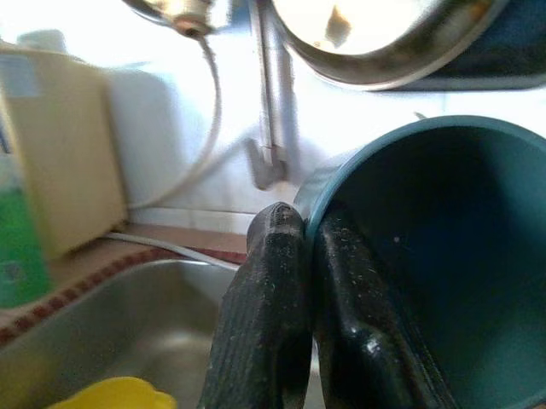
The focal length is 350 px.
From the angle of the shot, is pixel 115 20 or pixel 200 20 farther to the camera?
pixel 115 20

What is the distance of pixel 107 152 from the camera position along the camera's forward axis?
21.54 inches

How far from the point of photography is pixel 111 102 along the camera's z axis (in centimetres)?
56.5

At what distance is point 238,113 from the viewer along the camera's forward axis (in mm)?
495

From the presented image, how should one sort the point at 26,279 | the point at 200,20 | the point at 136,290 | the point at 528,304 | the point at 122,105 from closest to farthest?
the point at 528,304 < the point at 200,20 < the point at 26,279 < the point at 136,290 < the point at 122,105

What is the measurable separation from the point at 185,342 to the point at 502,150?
0.519m

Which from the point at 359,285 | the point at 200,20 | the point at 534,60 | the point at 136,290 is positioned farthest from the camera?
the point at 136,290

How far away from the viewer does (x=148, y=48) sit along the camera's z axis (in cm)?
52.0

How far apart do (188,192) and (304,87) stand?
0.828 ft

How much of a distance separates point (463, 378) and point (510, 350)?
0.015 meters

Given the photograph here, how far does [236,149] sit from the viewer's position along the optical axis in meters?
0.513

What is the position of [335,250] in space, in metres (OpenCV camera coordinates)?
(0.011, 0.009, 0.062)

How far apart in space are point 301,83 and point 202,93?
5.91 inches

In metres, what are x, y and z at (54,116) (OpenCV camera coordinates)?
(-0.290, -0.111, 0.453)

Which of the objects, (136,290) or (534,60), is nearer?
(534,60)

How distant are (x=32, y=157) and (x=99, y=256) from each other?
16.2 cm

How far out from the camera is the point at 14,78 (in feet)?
1.334

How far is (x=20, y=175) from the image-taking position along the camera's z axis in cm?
38.2

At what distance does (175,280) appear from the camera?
50.3 centimetres

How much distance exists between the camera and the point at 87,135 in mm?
507

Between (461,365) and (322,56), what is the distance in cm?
36.0

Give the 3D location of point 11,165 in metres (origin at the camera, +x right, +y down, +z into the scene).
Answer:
(-0.282, -0.037, 0.370)
